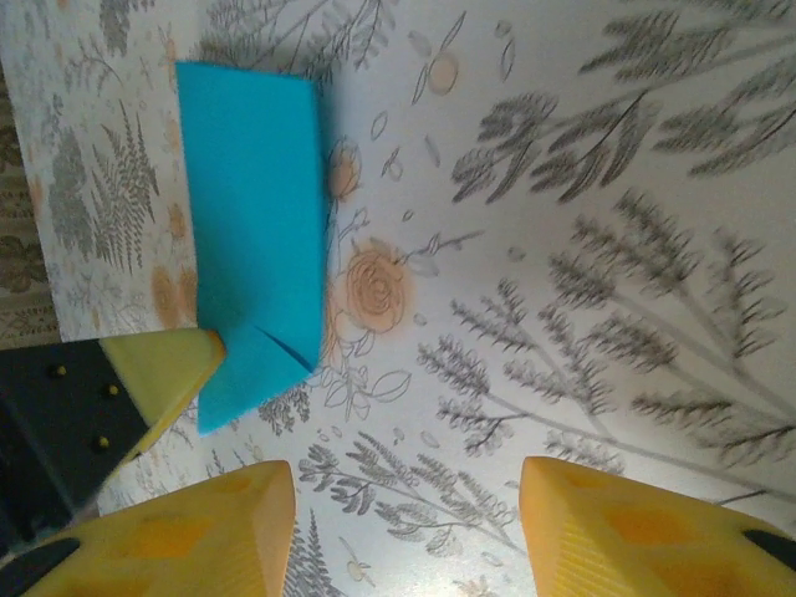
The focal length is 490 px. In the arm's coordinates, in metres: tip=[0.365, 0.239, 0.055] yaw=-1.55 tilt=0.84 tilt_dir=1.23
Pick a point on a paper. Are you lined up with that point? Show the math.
Paper: pixel (250, 123)
Spot straight below the gripper: (524, 419)
Gap right in the image ≈ -0.101 m
Gap up in the image ≈ 0.083 m
Image right, in the arm's axes = (cos(yaw), sin(yaw)) = (cos(-1.55), sin(-1.55)) = (0.021, -1.000)
Image up, in the arm's axes = (-sin(yaw), cos(yaw)) = (1.000, 0.021)
Move = gap right × image right + gap up × image up = -0.101 × (0.021, -1.000) + 0.083 × (1.000, 0.021) = (0.081, 0.103) m
Target = tip + move = (0.365, 0.239) + (0.081, 0.103) = (0.446, 0.342) m
Length of the move = √(0.081² + 0.103²) = 0.131 m
Lined up (within 0.02 m)? 0.131 ≥ 0.02, so no
